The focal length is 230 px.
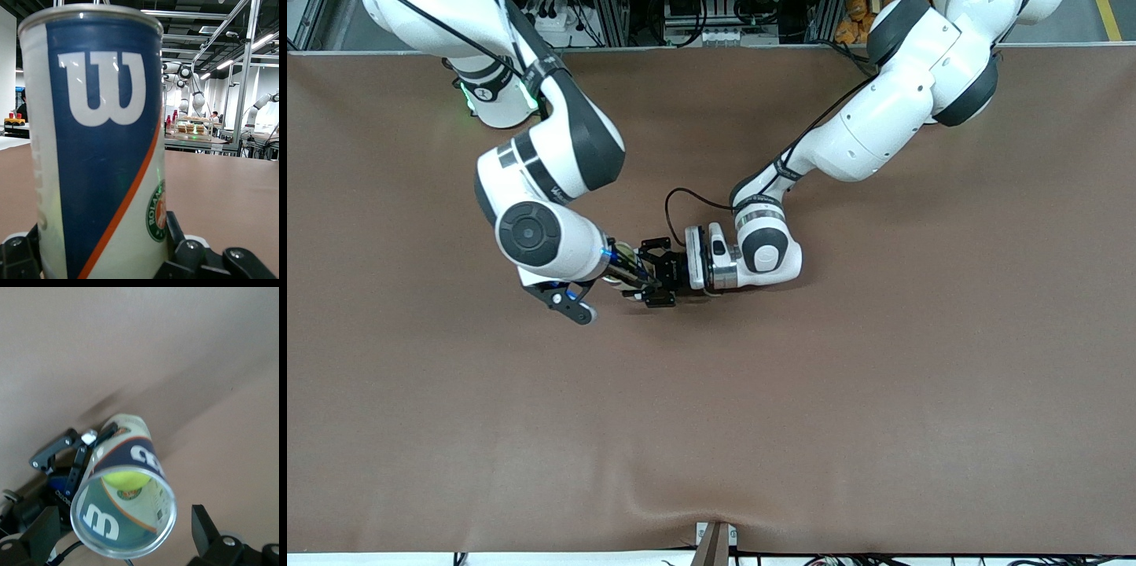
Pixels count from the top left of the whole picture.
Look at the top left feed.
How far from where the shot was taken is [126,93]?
3.52 inches

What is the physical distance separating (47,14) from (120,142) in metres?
0.056

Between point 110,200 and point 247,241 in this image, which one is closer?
point 110,200

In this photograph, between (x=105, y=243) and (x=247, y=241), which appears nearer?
(x=105, y=243)

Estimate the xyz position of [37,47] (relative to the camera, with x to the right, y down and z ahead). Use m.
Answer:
(-0.041, -0.036, 0.086)

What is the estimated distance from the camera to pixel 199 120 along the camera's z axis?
2.047 meters

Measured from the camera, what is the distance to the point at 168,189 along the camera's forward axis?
549 mm

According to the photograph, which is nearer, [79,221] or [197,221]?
[79,221]

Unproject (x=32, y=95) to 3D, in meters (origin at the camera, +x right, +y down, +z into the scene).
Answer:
(-0.045, -0.019, 0.092)

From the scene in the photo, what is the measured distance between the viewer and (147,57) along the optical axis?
0.095 m

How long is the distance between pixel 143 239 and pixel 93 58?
0.078 meters

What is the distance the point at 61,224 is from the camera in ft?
0.300

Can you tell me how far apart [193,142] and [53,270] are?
173.4 centimetres

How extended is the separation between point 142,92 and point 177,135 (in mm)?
1967

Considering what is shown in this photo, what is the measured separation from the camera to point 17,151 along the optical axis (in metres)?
0.796

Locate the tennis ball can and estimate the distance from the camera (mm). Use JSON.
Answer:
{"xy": [93, 145], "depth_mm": 87}

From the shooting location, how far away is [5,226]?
0.309 m

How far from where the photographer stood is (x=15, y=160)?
2.207ft
